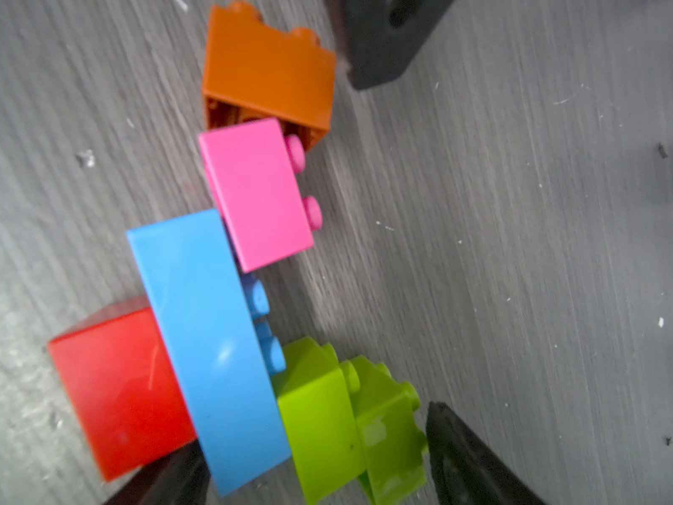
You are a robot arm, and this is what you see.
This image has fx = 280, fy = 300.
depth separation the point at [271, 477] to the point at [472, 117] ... 0.032 m
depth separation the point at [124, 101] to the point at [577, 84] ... 0.078 m
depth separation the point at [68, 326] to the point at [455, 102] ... 0.049 m
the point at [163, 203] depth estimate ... 0.089 m
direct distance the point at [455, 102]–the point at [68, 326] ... 0.165 m
